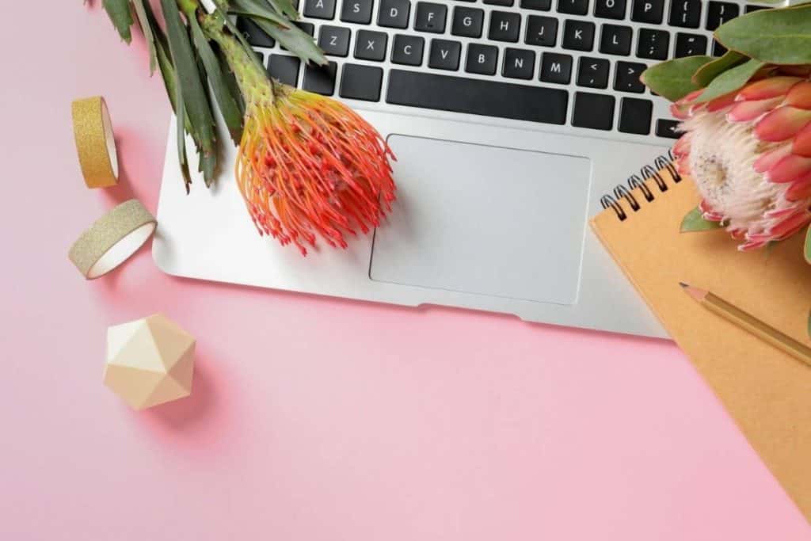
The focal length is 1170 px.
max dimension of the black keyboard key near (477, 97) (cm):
9.1
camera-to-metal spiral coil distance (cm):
60.5
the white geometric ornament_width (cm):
4.6
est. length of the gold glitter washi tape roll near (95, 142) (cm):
4.7
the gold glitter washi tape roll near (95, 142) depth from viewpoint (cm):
60.0
